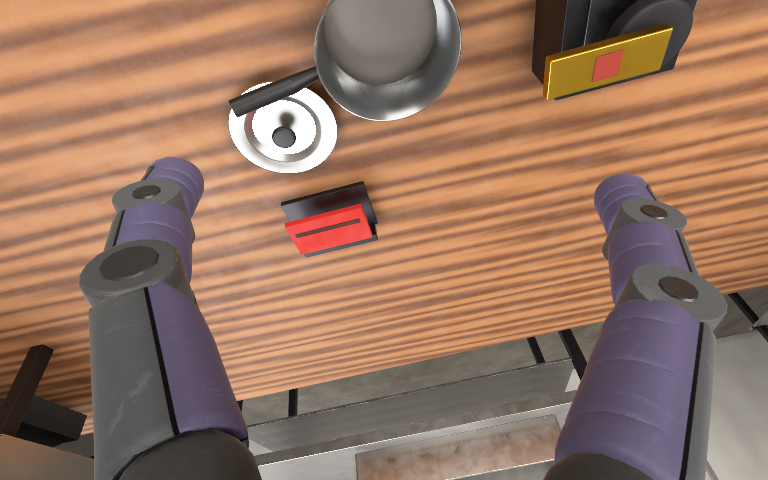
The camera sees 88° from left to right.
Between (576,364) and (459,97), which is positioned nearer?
(459,97)

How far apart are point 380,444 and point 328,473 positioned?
0.513 metres

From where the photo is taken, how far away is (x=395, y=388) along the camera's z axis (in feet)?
11.910

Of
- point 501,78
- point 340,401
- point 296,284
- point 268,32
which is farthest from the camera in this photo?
point 340,401

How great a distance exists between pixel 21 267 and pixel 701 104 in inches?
51.42

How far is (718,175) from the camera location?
2.759 ft

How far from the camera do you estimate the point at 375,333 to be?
45.83 inches

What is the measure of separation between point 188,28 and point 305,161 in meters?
0.241

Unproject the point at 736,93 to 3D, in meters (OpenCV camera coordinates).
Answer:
(0.611, -0.254, 0.689)

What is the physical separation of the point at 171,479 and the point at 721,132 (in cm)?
99.4

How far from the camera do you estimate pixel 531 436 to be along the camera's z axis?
1.808 metres

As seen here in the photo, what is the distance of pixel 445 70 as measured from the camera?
0.527 meters

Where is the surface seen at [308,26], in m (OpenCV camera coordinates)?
(-0.099, -0.281, 0.523)

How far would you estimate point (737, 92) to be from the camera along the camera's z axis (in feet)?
2.258

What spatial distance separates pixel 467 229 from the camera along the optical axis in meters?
0.868

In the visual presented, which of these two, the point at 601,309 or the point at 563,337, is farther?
the point at 563,337

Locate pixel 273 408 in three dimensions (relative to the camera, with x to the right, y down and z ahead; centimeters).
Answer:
(-100.5, 153.2, 361.8)

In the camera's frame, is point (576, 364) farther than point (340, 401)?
No

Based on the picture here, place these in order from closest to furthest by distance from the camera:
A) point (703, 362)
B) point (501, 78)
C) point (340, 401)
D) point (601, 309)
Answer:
point (703, 362) → point (501, 78) → point (601, 309) → point (340, 401)

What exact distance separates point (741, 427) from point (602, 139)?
3.973 metres

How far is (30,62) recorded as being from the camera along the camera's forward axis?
0.513m

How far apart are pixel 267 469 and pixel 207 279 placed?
58.56 inches

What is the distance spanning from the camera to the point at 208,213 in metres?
0.741
